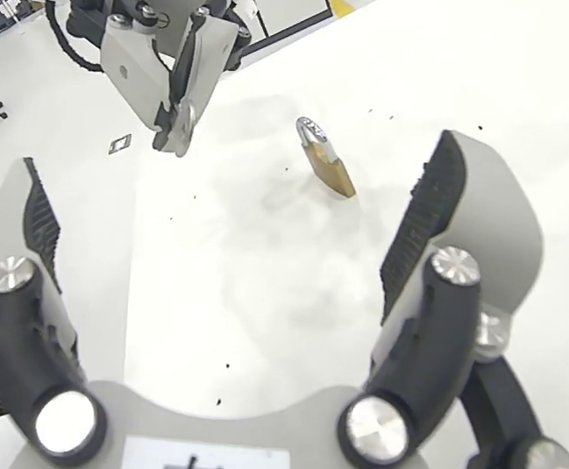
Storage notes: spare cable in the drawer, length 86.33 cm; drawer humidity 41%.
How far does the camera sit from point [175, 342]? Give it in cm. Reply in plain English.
That's 29.3 cm.
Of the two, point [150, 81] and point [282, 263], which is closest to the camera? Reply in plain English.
Point [150, 81], I think.
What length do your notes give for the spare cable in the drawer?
The notes give the spare cable's length as 86.33 cm.
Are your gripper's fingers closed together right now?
No, the fingers are spread wide apart.
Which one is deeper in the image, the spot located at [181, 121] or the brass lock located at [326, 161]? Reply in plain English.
Looks like the brass lock.
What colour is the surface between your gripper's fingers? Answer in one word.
White
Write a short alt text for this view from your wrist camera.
A brass padlock lies on a white surface in front of a robot's open gripper, with another gripper at the top.
